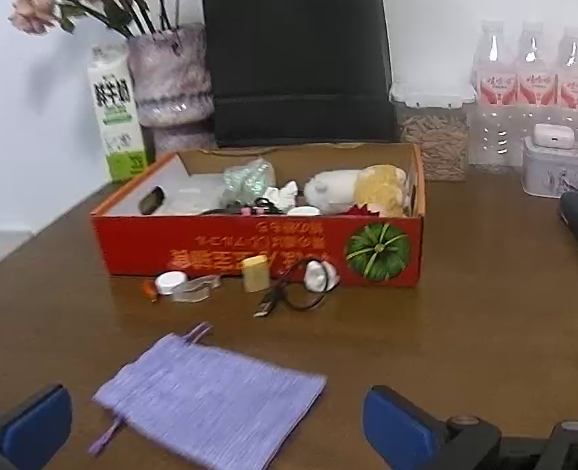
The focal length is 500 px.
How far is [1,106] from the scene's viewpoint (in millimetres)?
949

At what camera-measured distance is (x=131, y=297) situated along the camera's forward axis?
0.476 meters

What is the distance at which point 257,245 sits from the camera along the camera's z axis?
46.0cm

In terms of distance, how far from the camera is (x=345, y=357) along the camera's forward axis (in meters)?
0.372

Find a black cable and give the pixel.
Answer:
[287,296]

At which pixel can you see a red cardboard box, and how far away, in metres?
[257,245], 0.459 metres

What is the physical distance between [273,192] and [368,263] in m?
0.210

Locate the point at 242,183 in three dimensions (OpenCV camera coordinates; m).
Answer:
(-0.057, -0.065, 0.622)

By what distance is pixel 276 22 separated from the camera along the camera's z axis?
25.01 inches

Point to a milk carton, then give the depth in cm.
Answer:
[117,119], 77.8 cm

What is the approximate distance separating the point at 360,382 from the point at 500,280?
0.191 meters

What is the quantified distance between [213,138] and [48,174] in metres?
0.454

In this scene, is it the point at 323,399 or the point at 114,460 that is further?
the point at 323,399

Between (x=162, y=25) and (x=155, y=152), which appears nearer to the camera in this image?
(x=162, y=25)

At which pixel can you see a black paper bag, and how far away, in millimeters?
(296, 48), 644 millimeters

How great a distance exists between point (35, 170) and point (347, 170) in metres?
0.749

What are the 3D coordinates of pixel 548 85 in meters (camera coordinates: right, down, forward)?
(0.375, -0.215, 0.626)

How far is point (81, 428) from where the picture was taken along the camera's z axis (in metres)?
0.316

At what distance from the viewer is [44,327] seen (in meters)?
0.437

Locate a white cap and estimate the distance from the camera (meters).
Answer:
[170,284], 0.473 meters

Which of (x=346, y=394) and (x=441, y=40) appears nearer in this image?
(x=346, y=394)

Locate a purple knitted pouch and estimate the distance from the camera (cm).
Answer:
(211, 406), 32.4 cm

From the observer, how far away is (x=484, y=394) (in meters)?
0.320
